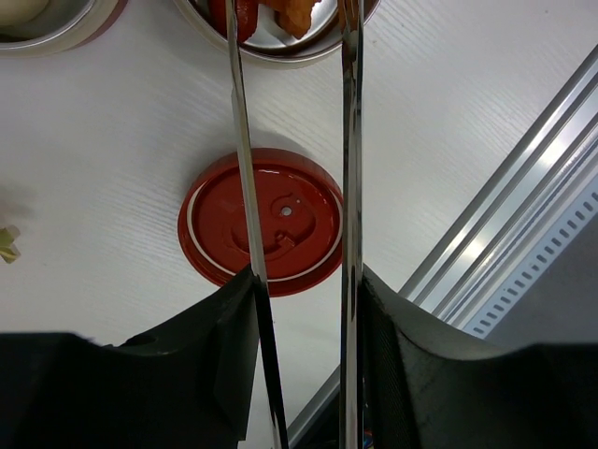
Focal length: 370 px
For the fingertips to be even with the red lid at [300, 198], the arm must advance 90 mm.
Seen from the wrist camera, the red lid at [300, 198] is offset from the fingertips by 4 mm to the left.
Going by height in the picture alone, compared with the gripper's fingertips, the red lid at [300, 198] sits higher.
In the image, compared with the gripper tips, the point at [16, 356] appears lower.
